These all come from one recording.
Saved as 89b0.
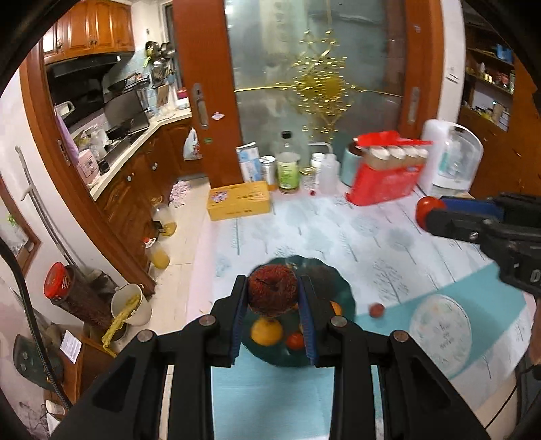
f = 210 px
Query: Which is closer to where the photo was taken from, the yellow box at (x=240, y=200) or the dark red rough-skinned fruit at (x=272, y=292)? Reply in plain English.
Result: It looks like the dark red rough-skinned fruit is nearer.
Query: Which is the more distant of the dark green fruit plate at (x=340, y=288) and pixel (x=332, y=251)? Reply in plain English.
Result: Pixel (x=332, y=251) is more distant.
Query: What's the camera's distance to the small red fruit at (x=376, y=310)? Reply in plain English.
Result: Looks like 34.7 cm.
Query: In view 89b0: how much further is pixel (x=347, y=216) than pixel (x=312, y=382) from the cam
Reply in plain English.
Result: Looks like 28.2 cm.
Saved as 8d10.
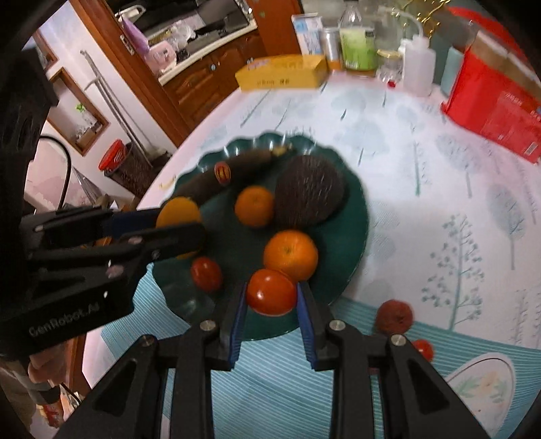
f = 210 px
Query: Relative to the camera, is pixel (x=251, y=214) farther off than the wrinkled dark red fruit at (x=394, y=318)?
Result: Yes.
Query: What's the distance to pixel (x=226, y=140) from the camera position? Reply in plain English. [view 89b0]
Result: It's roughly 60.7 cm from the lens.
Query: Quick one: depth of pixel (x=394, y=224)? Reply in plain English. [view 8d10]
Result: Its depth is about 18.1 cm.
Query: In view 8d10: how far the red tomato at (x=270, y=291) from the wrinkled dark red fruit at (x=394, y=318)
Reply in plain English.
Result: I get 10.0 cm.
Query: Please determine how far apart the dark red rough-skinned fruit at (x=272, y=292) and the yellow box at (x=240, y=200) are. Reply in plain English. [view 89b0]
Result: I get 49.2 cm.
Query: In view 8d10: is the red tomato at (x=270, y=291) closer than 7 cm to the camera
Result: No.
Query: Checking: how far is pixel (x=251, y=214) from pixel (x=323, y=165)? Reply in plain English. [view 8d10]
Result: Somewhere around 7.7 cm.
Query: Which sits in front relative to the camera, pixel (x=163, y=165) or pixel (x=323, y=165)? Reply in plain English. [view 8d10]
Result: Should be pixel (x=323, y=165).
